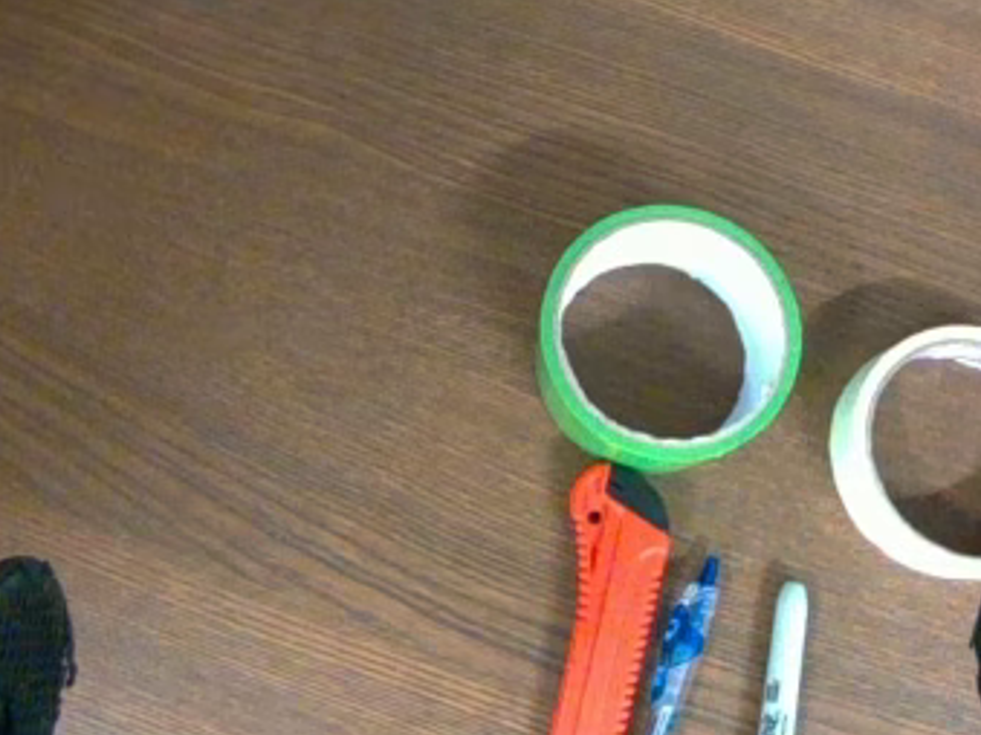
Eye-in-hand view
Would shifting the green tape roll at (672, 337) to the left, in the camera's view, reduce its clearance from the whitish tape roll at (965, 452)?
No
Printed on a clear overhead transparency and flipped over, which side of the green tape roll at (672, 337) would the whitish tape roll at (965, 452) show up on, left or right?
Left
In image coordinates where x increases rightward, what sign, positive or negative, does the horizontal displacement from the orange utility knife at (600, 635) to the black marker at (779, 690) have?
Positive
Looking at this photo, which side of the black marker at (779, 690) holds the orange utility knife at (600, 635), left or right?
Left
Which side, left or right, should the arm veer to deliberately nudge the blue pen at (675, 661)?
Right
